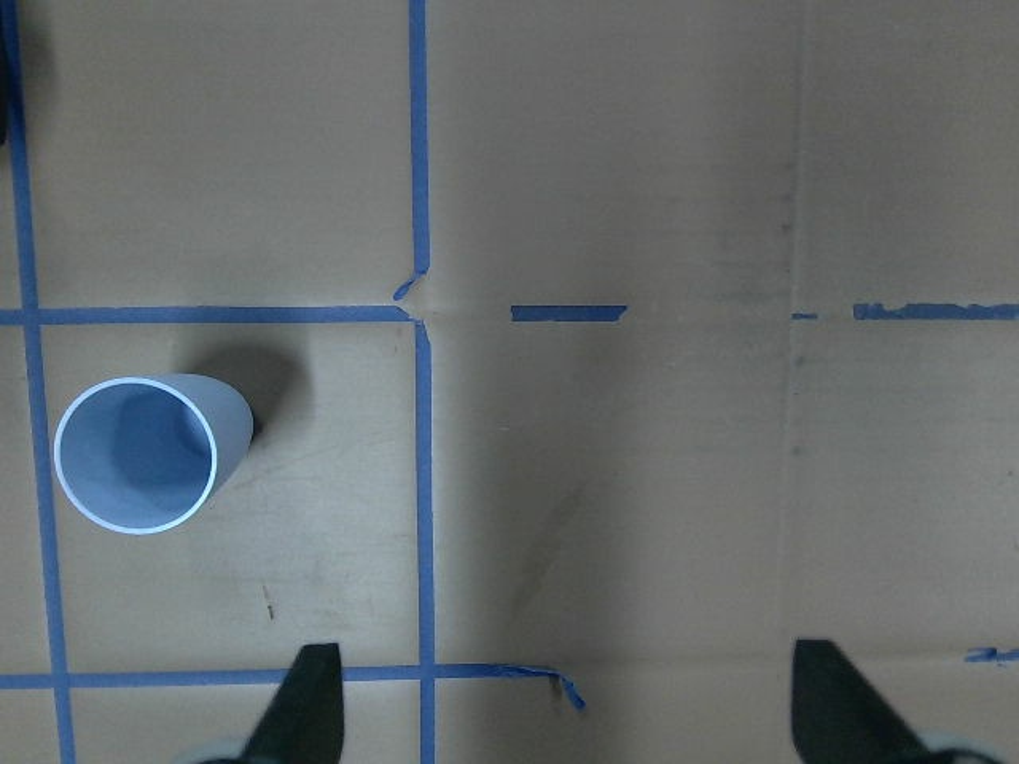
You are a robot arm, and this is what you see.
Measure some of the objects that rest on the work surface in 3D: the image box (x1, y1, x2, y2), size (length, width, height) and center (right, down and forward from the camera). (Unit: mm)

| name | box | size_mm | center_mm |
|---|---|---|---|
| light blue plastic cup | [54, 374, 253, 535] | [79, 78, 102] | [-187, 32, 418] |

